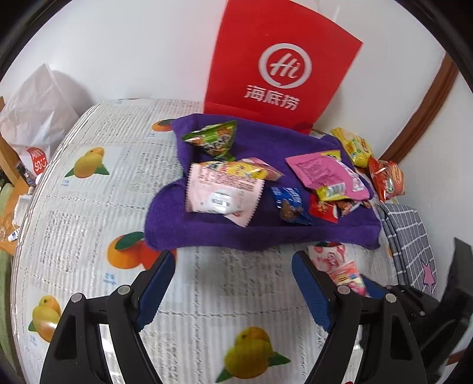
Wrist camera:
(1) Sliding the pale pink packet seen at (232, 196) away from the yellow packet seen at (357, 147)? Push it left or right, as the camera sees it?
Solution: left
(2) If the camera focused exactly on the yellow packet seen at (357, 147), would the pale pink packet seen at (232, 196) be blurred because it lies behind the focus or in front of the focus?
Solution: in front of the focus
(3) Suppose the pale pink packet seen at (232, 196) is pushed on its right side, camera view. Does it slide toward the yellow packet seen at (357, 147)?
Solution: no
